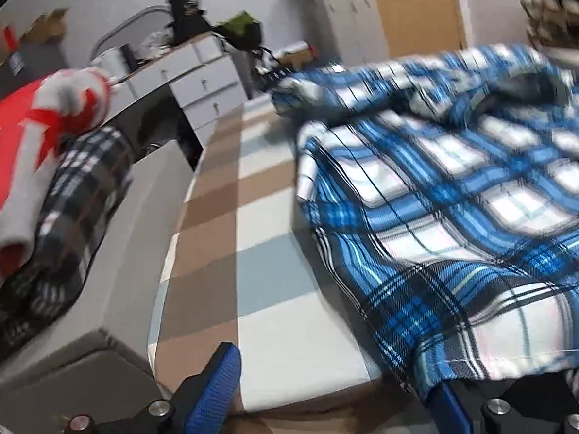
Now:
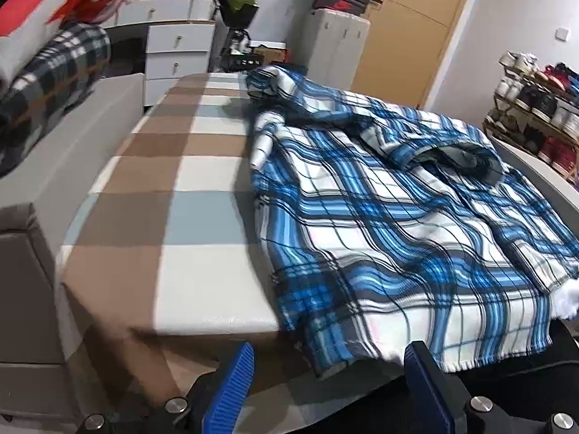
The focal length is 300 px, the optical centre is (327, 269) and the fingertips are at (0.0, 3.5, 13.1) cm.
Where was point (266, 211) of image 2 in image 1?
[326, 244]
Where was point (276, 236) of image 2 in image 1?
[347, 267]
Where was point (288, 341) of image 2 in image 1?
[393, 381]
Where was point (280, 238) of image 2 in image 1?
[354, 267]
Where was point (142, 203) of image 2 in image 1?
[208, 277]
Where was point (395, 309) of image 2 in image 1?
[506, 310]
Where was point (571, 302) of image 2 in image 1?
out of view
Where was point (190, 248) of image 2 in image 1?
[263, 313]
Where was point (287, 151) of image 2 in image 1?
[337, 161]
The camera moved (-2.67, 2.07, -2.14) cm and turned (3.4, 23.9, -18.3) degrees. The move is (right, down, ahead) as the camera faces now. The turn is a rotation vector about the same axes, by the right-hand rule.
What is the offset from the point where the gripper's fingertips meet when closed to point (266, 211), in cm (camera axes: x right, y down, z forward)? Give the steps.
Match in image 1: (326, 244)
Lens distortion: small
Without the rotation = (326, 244) rotated by (-3.4, -23.9, 18.3) degrees = (202, 240)
Parallax in x = 202 - 266 = -64 px
Pixels from centre = 202 - 327 = -125 px
Depth = (focal length * move right - pixels from centre * move ahead) / parallax = (300 * (-2.67) - (-125) * (-2.14)) / (-64) = (-801 - 267.5) / (-64) = -1068.5 / (-64) = 16.7 cm
Right of the camera = (x - centre x) * depth / focal length = (266 - 327) * 16.7 / 300 = -3.4 cm
Down from the camera = (y - centre y) * depth / focal length = (211 - 269) * 16.7 / 300 = -3.2 cm
Offset = (right, down, depth) - fingertips = (-3.4, -3.2, 16.7) - (0.0, 3.5, 13.1) = (-3.4, -6.7, 3.6) cm
Between the fingers? no
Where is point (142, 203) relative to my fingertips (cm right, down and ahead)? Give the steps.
Match in image 1: (208, 277)
Lens distortion: too large to triangulate
Depth ≈ 16.4 cm
Right of the camera ≈ -12.0 cm
Down from the camera ≈ -4.3 cm
Offset = (right, down, depth) - fingertips = (-12.0, -4.3, 16.4) - (0.0, 3.5, 13.1) = (-12.0, -7.8, 3.3) cm
Between the fingers? no
